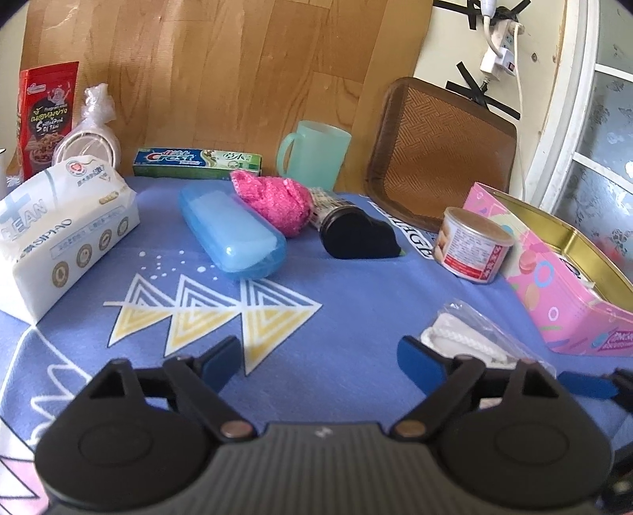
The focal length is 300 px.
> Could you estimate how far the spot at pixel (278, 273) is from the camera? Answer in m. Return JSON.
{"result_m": 0.229}
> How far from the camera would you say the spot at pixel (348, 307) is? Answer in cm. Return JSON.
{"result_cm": 21.3}
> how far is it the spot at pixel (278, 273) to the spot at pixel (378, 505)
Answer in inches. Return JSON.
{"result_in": 7.9}
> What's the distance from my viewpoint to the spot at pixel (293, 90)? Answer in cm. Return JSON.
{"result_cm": 41.9}
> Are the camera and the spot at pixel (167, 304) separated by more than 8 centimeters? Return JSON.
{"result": true}
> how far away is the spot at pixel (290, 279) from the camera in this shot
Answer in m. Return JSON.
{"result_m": 0.227}
